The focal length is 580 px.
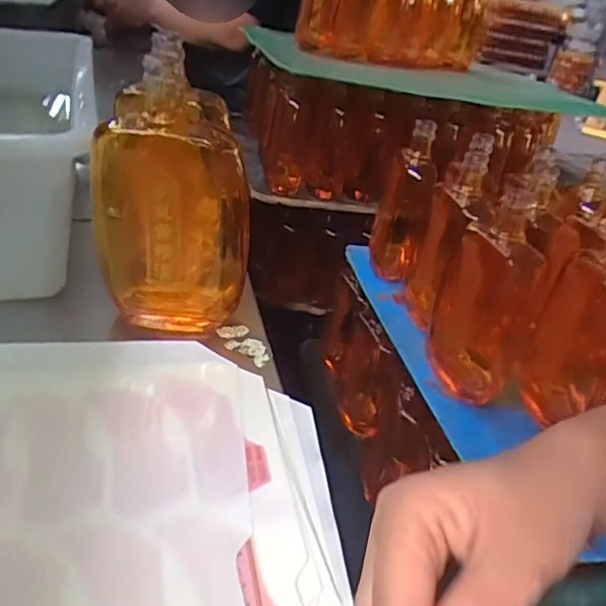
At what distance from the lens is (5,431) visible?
1.135ft

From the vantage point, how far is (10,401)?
1.196 feet

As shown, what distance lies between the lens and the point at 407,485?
0.685ft

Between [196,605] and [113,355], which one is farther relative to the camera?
[113,355]

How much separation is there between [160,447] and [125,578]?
86mm

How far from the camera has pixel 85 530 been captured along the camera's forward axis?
29.5 cm

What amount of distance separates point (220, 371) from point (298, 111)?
1.940 feet

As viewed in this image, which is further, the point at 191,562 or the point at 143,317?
the point at 143,317

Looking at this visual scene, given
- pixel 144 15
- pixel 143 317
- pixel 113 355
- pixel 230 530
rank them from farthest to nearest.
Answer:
pixel 144 15 > pixel 143 317 > pixel 113 355 > pixel 230 530

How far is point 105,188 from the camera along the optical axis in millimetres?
410

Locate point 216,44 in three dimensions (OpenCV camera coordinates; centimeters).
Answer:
(-22.1, -66.1, 147.3)

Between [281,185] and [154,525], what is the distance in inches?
30.29

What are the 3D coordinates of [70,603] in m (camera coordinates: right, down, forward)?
(-0.107, 0.138, 0.264)

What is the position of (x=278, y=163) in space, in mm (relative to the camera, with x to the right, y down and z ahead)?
(-44, -250, 1032)

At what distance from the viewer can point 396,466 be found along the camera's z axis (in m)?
0.716

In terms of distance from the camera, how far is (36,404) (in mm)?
367

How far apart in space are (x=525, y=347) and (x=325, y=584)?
1.419 feet

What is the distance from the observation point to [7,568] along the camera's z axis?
27.5 centimetres

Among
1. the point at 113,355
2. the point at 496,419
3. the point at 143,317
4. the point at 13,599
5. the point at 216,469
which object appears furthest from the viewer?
the point at 496,419

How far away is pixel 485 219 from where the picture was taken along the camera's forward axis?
1.999 ft

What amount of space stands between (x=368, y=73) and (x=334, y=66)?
0.076m

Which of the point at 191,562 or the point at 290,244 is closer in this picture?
the point at 191,562

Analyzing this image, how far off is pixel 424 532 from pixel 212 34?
1489 millimetres
